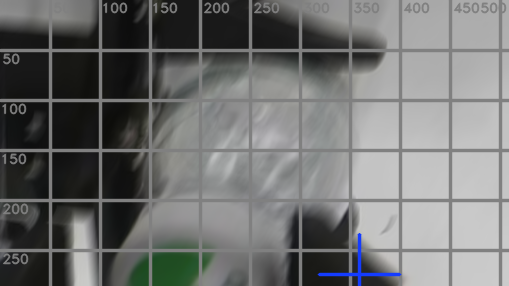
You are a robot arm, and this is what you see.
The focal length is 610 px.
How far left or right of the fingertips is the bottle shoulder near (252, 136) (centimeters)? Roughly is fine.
right by 2

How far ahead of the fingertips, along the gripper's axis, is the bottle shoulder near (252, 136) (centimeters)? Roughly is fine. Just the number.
5

